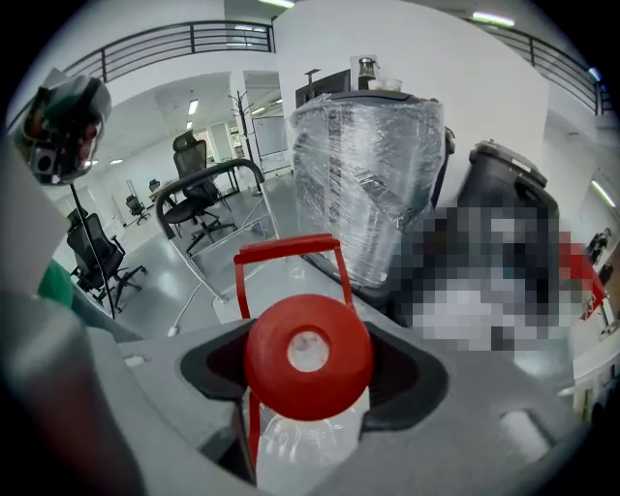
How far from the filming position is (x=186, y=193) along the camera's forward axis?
4.251 feet

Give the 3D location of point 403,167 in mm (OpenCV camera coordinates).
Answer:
(293, -269, 386)

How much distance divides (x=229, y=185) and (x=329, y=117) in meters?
3.412

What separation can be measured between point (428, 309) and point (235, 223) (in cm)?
208.0

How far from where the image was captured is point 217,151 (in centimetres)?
566.3

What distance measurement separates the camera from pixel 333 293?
2.633 feet

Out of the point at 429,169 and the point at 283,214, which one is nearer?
the point at 429,169

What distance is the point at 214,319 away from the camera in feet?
3.347

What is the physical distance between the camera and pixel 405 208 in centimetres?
46.3

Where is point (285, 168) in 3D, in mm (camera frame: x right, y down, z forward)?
(-667, -2115, 3405)

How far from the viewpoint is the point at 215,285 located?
27.76 inches

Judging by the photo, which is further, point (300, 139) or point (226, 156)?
point (226, 156)

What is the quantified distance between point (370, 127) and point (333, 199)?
1.010 feet

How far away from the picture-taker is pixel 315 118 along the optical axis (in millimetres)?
452

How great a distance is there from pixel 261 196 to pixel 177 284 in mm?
1883

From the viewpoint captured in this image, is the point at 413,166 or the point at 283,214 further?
the point at 283,214

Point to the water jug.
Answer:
[307,356]

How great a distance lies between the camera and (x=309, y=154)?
564 mm
